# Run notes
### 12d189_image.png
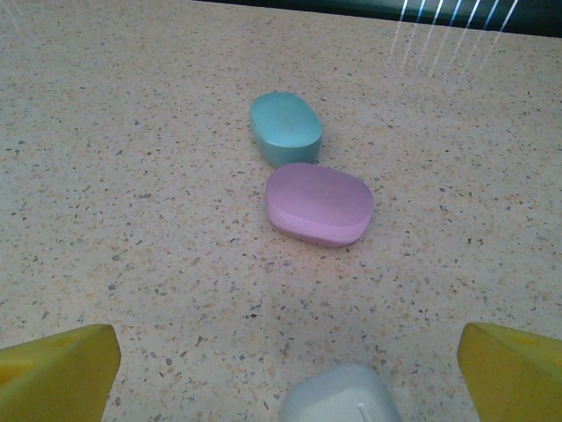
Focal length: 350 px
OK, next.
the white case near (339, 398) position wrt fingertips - 23 millimetres right, 61 millimetres down, 27 millimetres forward
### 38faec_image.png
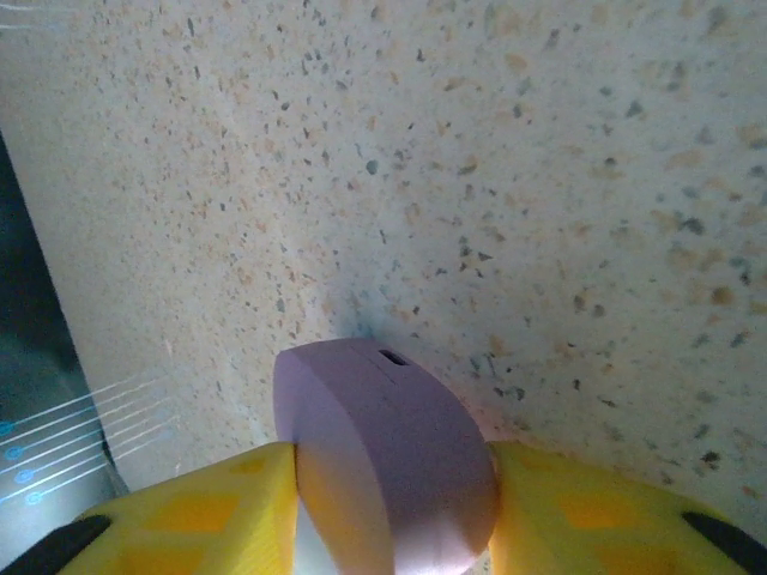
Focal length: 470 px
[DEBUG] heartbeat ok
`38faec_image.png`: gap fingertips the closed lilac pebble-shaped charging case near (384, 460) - 22 millimetres
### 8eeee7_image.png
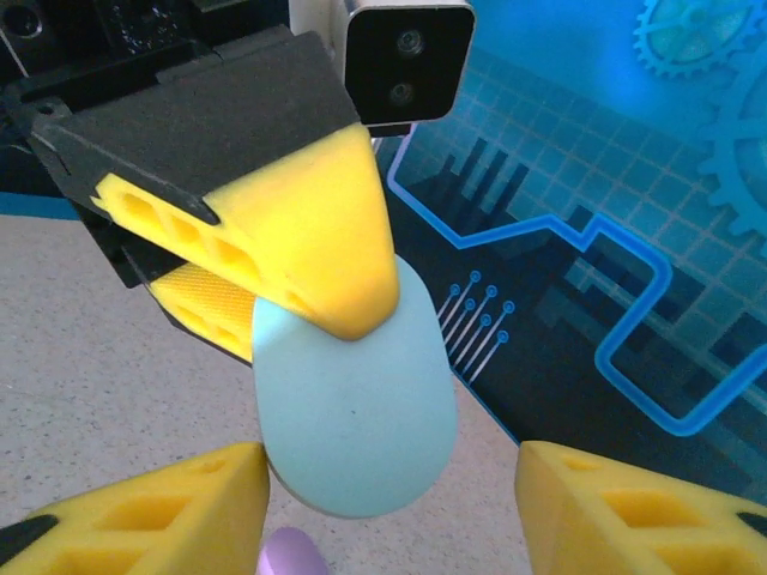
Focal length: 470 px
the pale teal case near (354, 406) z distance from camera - 88 millimetres
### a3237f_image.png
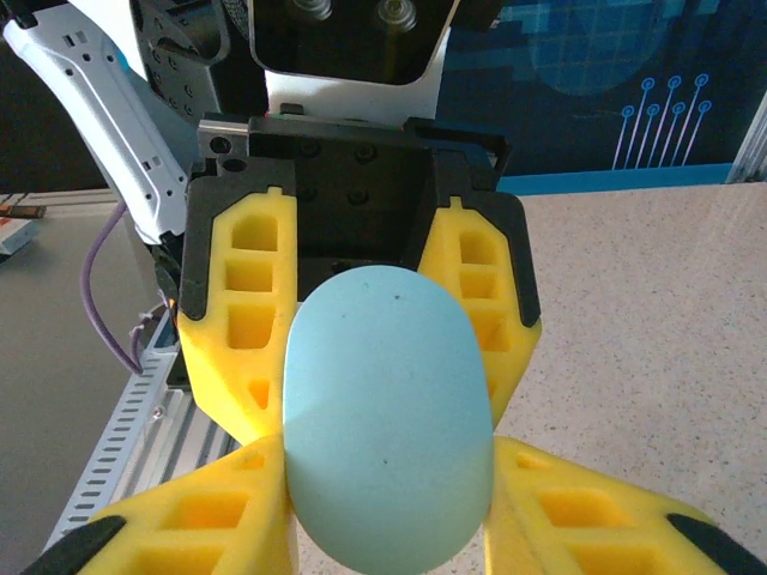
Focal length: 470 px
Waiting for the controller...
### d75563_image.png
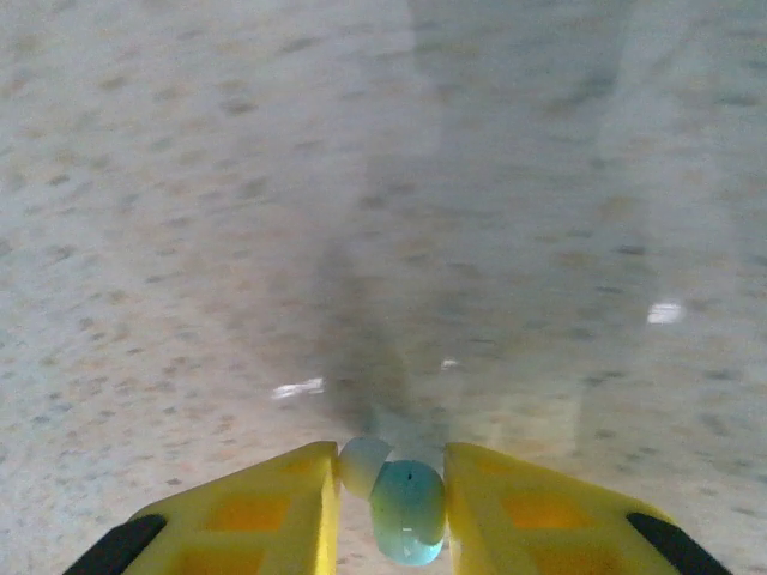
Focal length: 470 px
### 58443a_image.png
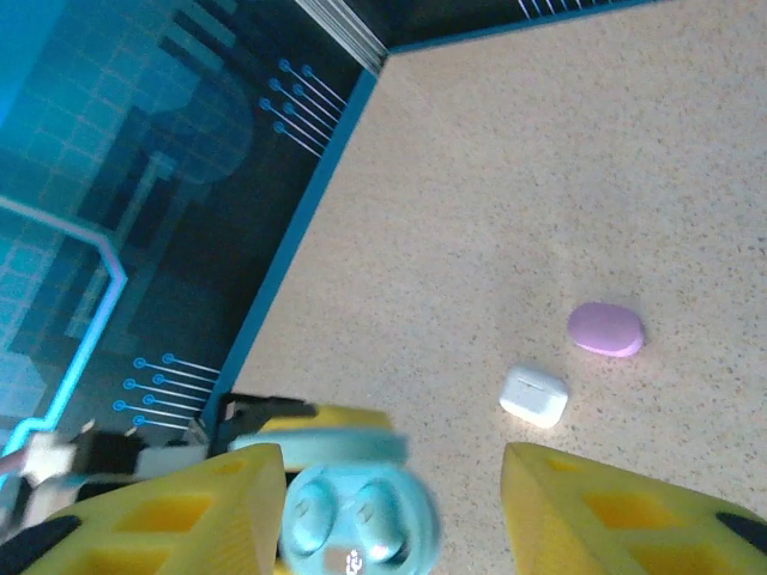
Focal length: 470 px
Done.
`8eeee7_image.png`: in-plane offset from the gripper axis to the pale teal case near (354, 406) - 7 millimetres left, 14 millimetres up
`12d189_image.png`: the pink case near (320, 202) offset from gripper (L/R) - 18 millimetres right
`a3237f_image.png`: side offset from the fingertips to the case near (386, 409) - 1 millimetre left
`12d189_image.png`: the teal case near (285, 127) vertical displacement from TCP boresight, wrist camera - 25 millimetres up
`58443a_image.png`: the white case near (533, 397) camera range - 409 millimetres
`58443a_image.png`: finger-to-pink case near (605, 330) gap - 344 millimetres
